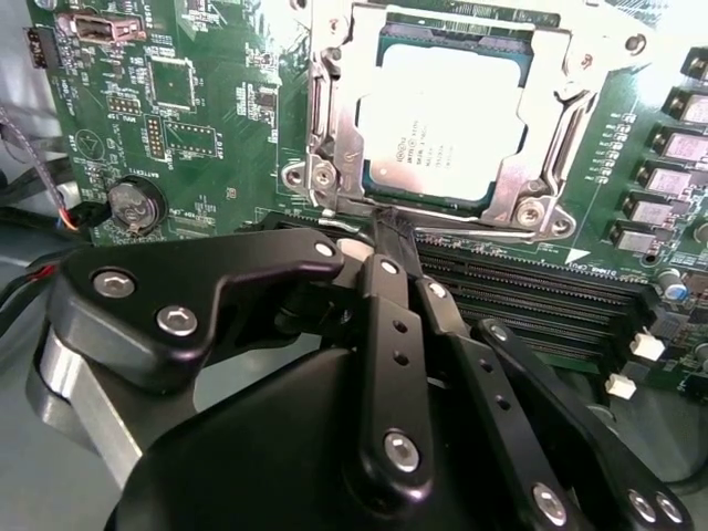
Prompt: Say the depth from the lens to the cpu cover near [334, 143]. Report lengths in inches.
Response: 5.6 in

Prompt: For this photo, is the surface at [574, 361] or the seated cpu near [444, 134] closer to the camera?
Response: the seated cpu near [444, 134]

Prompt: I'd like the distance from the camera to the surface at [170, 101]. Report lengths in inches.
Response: 6.0 in

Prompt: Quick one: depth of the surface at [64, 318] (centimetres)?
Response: 6.8 cm

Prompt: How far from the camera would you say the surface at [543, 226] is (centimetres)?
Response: 14.4 cm

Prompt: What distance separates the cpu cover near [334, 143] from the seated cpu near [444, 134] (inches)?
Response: 1.4 in

